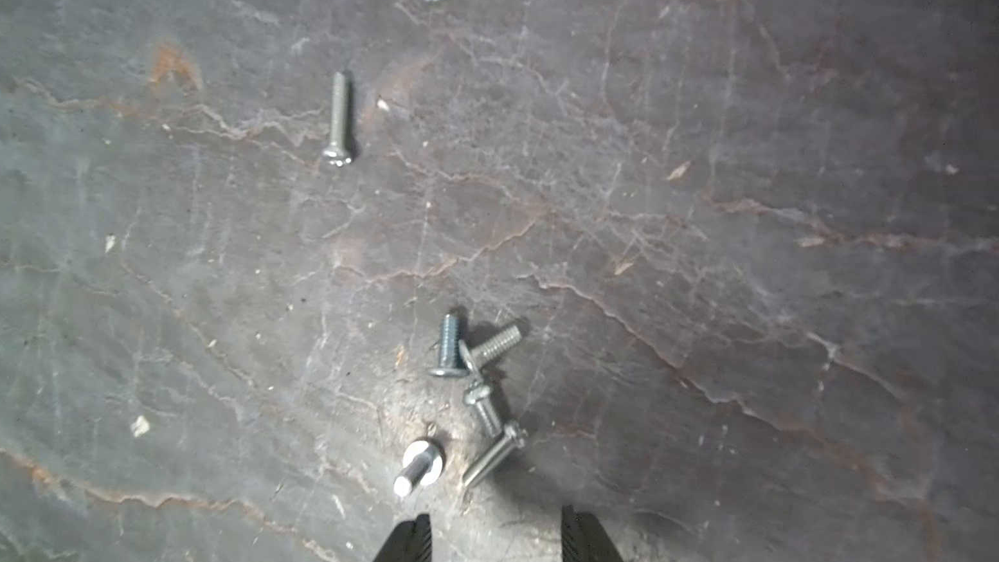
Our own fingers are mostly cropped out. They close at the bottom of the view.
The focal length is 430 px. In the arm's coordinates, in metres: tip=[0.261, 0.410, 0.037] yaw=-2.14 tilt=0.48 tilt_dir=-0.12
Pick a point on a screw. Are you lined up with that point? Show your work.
Screw: at (512, 441)
Going straight down, the gripper lands at: (518, 500)
Offset right in the image ≈ -0.002 m
Offset up in the image ≈ 0.016 m
Image right, in the arm's axes = (cos(yaw), sin(yaw)) = (cos(-2.14), sin(-2.14)) = (-0.539, -0.842)
Image up, in the arm's axes = (-sin(yaw), cos(yaw)) = (0.842, -0.539)
Move = offset right * image right + offset up * image up = -0.002 * (-0.539, -0.842) + 0.016 * (0.842, -0.539) = (0.015, -0.007) m
Target = tip + move = (0.261, 0.410) + (0.015, -0.007) = (0.276, 0.403) m
Distance to move = sqrt(0.015^2 + (-0.007)^2) = 0.017 m
Lined up (within 0.02 m)? 0.017 < 0.02, so yes
